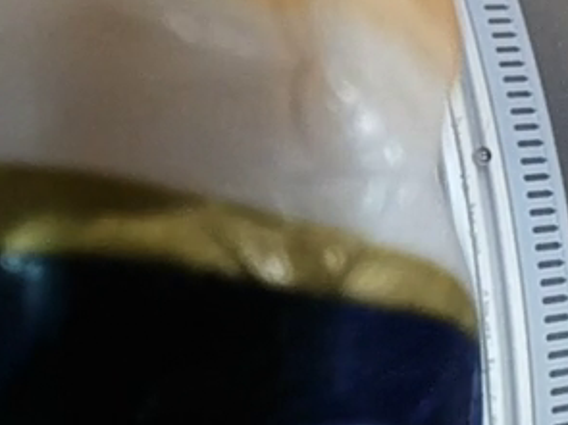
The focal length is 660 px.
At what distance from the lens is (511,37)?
1.395ft

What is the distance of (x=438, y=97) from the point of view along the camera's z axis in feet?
1.36

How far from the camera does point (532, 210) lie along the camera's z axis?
39.8 centimetres

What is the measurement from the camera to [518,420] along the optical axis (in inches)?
14.54

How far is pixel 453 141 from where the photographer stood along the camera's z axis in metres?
0.41

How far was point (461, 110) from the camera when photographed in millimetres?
412
